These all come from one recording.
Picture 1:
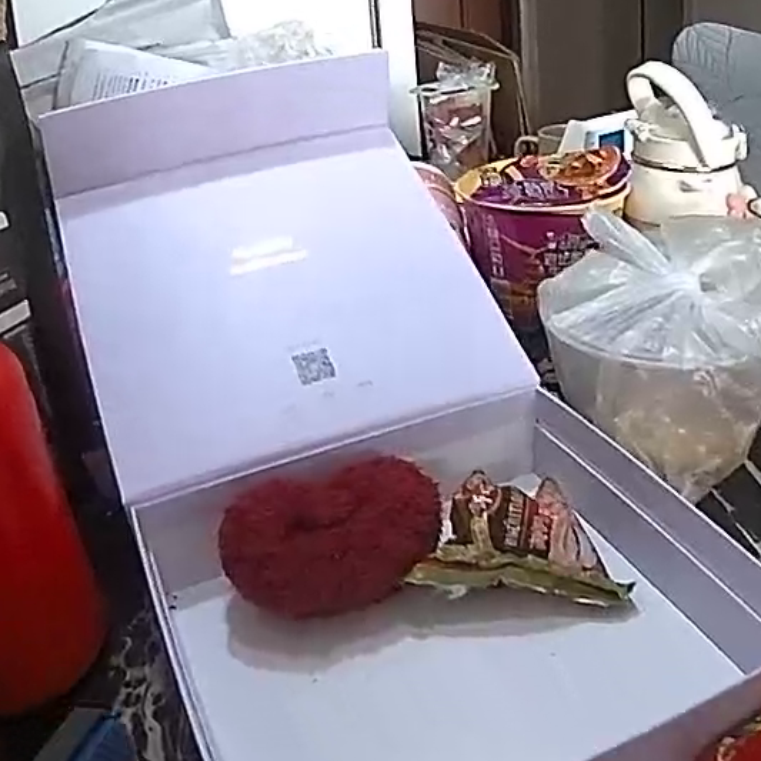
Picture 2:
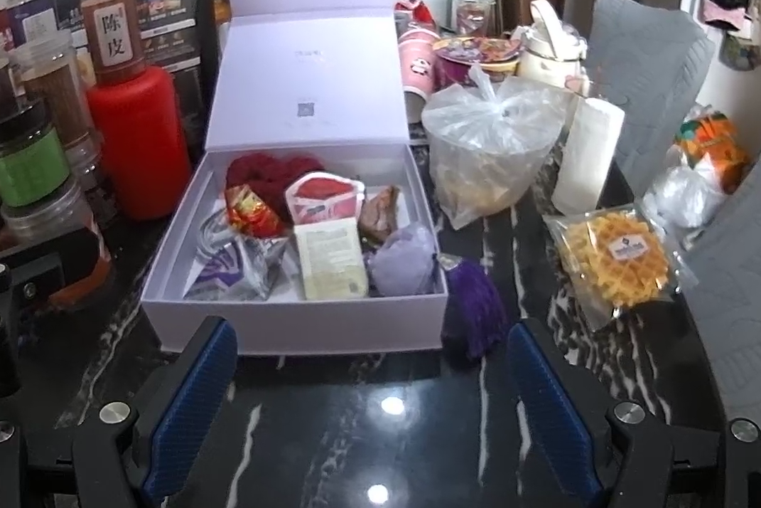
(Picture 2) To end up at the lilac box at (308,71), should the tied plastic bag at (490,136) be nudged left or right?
Left
